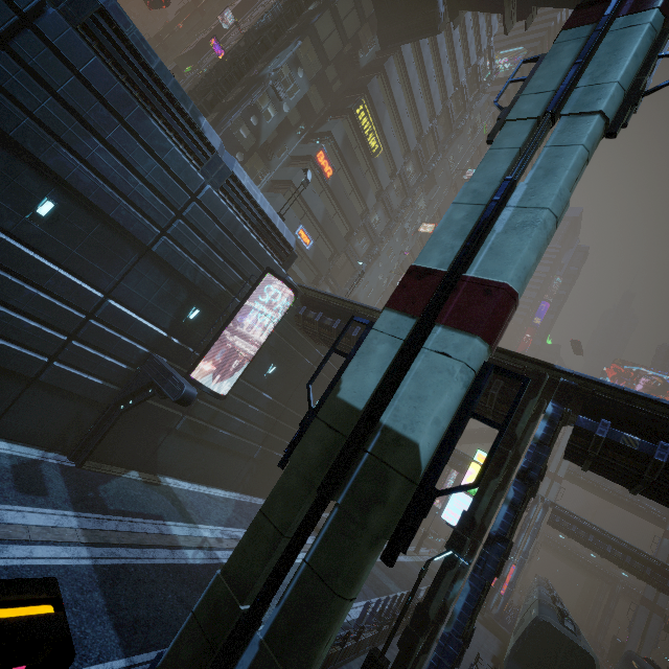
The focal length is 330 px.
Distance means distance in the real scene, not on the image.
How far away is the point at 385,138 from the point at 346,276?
1700 centimetres

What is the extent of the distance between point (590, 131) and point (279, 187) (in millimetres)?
25742

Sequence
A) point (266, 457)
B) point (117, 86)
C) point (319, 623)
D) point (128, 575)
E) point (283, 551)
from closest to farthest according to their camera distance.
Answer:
point (319, 623), point (283, 551), point (128, 575), point (117, 86), point (266, 457)

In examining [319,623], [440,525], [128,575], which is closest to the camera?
[319,623]

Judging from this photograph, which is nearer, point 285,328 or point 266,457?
point 285,328

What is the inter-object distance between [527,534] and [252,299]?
57676mm

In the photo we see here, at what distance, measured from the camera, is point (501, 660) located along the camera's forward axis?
2250 centimetres

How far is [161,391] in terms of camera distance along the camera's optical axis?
12.7m

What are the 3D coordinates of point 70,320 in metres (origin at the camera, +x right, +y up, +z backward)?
(-9.33, 0.50, -11.83)

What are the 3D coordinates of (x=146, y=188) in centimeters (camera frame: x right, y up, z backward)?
(-690, 536, -1230)

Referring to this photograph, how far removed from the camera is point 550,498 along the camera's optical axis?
51594 mm

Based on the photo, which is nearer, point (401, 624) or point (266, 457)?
point (401, 624)

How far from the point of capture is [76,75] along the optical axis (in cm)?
1025

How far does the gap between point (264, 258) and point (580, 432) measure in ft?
47.9

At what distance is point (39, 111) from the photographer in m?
9.77

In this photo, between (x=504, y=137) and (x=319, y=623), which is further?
(x=504, y=137)

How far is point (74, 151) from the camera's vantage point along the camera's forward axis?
1059 centimetres

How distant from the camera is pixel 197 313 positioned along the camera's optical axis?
1516cm

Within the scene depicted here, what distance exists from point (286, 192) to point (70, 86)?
1899 centimetres

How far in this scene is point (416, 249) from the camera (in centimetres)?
5294

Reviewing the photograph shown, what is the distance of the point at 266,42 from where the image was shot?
25766 mm

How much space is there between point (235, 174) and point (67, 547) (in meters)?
14.6

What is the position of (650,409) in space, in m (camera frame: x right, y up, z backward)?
(9.39, -2.22, -9.94)
